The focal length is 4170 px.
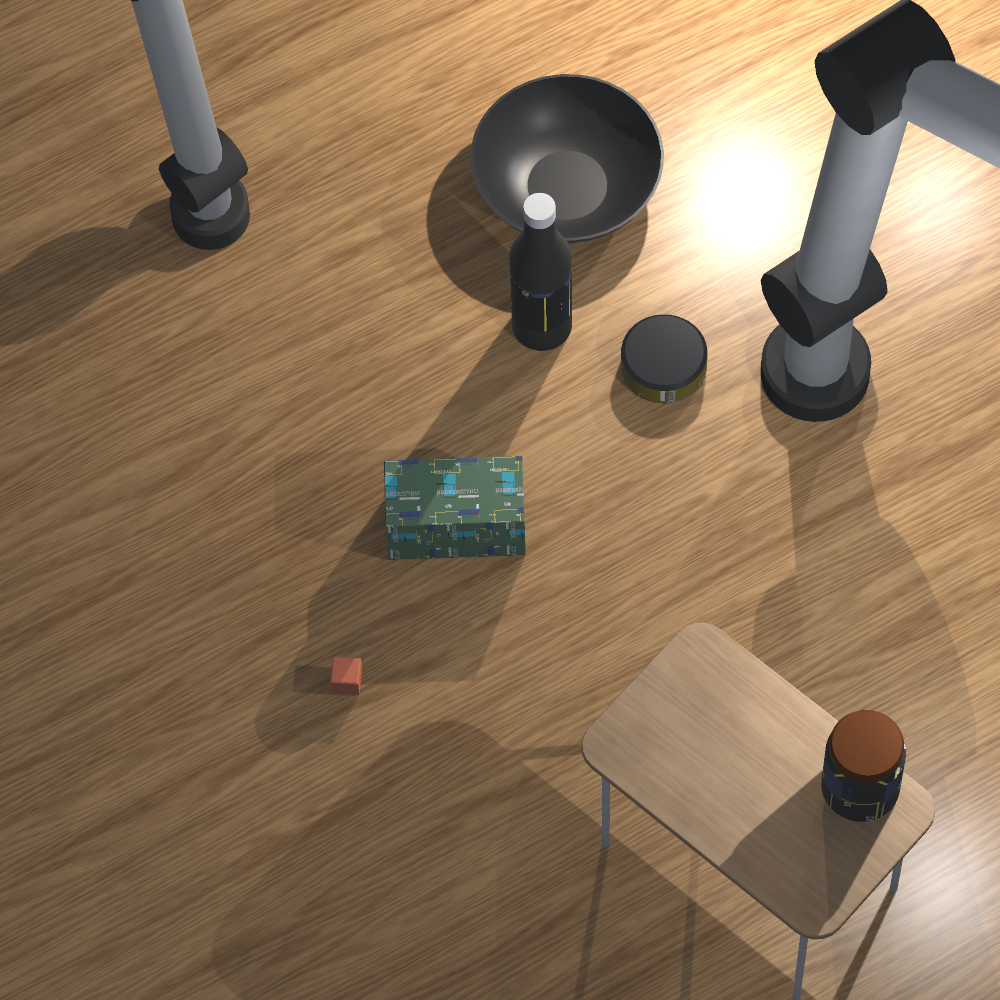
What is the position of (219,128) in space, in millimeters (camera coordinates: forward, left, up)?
(4249, 286, 379)

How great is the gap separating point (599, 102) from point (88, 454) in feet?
2.07

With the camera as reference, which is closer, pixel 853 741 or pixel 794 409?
pixel 853 741

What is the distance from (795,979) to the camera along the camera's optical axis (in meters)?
3.77

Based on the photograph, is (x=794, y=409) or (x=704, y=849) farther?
(x=794, y=409)

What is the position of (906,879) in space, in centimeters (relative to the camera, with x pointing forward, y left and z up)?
(387.2, -37.8, -35.3)

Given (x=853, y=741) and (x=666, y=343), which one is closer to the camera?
(x=853, y=741)

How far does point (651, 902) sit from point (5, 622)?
681mm

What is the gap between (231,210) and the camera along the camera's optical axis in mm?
4166

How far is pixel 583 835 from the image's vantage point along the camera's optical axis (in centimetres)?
389.8

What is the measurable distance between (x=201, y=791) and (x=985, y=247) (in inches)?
37.89

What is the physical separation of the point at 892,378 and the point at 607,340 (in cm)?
28.4

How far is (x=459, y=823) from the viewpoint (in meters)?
3.91

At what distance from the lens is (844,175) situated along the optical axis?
366.6 centimetres

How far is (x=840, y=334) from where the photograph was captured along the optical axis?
3980 mm

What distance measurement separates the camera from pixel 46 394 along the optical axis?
13.506 ft

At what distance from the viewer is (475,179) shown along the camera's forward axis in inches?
163.29

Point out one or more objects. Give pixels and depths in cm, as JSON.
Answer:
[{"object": "can", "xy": [664, 358], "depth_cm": 408.1}, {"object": "block", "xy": [346, 675], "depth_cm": 394.6}]
